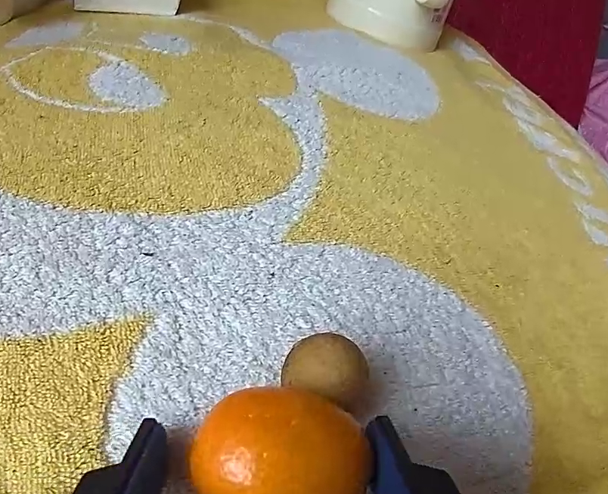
- From the camera, how far is the spot at (358, 250)? Tell me briefly.
- 19.5cm or so.
- Am I right that the spot at (339, 260) is closer to the camera than the spot at (1, 1), or not?
- Yes
- I want to know how far the spot at (526, 395) is from the camera. Tell me briefly.
- About 16.4cm from the camera.
- What depth would a depth sensor at the camera report for the spot at (28, 317)? Tell me briefly.
- Looks like 13.3cm.
- What is the distance between the camera and the spot at (421, 122)? Answer in a sentence.
- It's roughly 30.5cm from the lens.
- Is the spot at (507, 306) out past 40cm from the camera?
- No
- In the actual world, the spot at (339, 260) is how far from the spot at (507, 306)? Tell me briefly.
- Just about 8.1cm.
- Estimate the true distance between the spot at (526, 395) and the spot at (421, 122). Tell me briefly.
- About 20.1cm apart.
